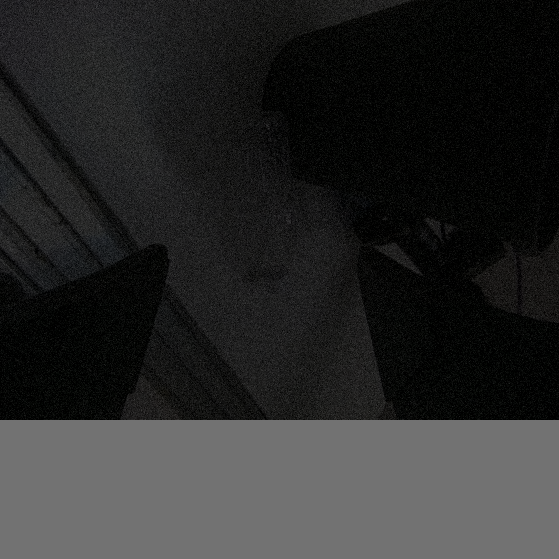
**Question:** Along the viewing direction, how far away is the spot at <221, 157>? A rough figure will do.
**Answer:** 0.36 metres

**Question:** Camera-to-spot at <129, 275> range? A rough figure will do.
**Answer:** 0.11 metres

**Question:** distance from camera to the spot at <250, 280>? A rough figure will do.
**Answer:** 0.44 metres

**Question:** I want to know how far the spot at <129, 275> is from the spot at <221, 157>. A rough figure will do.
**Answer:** 0.26 metres

